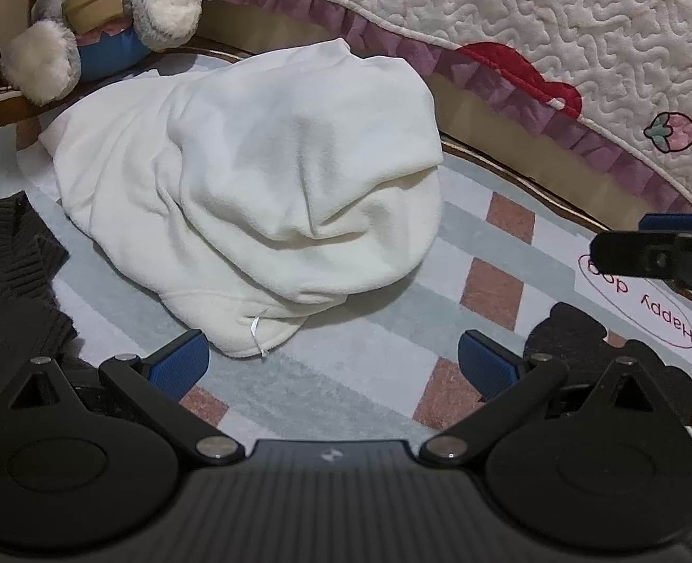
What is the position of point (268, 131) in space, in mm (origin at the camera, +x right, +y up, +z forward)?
(-73, 143, 352)

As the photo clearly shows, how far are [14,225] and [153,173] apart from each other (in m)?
0.18

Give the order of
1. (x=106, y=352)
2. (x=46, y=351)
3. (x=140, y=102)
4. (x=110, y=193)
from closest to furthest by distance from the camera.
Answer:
(x=46, y=351)
(x=106, y=352)
(x=110, y=193)
(x=140, y=102)

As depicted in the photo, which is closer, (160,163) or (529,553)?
(529,553)

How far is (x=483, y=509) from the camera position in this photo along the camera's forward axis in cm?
4.9

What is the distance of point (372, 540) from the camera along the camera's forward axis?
0.148ft

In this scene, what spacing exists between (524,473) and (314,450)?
36mm

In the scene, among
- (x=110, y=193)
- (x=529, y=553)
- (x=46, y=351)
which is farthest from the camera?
(x=110, y=193)

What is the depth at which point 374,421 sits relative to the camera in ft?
1.03

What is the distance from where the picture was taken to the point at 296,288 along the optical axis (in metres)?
0.32

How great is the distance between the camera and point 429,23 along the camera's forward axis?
41.1cm

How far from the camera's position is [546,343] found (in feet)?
1.25

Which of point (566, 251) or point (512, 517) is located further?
point (566, 251)

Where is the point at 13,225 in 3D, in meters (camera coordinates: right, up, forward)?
(-0.362, 0.051, 0.313)

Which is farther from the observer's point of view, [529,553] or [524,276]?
[524,276]

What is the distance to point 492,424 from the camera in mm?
70

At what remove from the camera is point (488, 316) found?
0.39m

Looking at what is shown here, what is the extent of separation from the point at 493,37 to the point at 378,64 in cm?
17.5

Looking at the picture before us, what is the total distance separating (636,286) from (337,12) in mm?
594

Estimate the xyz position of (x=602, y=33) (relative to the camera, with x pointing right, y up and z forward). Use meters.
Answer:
(0.319, 0.290, 0.331)

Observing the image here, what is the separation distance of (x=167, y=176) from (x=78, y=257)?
0.419 ft

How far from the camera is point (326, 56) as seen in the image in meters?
0.42

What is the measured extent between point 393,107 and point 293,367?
256 mm
